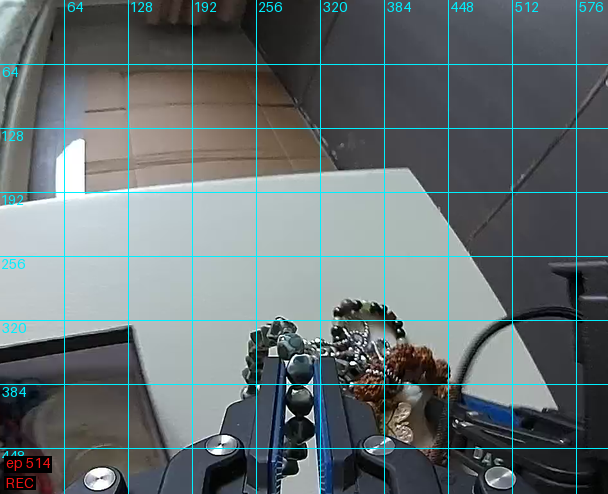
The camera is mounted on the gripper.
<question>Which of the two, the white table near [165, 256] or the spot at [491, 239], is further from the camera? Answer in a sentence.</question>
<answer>Ranking the white table near [165, 256] and the spot at [491, 239] by depth, the farther comes out as the spot at [491, 239].</answer>
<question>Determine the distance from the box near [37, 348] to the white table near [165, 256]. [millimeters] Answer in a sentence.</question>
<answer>Measured in 3D, the distance from the box near [37, 348] to the white table near [165, 256] is 124 mm.</answer>
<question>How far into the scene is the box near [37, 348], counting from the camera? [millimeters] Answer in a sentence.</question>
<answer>From the lens, the box near [37, 348] is about 140 mm away.</answer>
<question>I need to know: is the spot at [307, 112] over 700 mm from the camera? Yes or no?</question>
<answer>yes</answer>
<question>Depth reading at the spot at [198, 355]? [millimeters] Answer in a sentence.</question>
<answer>The spot at [198, 355] appears at a camera distance of 223 mm.</answer>
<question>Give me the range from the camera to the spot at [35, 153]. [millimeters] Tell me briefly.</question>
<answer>The depth of the spot at [35, 153] is 817 mm.</answer>
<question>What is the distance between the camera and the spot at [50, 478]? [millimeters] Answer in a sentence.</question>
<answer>Relative to the camera, the spot at [50, 478] sits at a depth of 132 mm.</answer>
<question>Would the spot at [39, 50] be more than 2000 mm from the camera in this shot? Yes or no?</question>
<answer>no</answer>
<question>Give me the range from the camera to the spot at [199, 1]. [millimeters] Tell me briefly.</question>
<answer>The spot at [199, 1] is at a depth of 1302 mm.</answer>
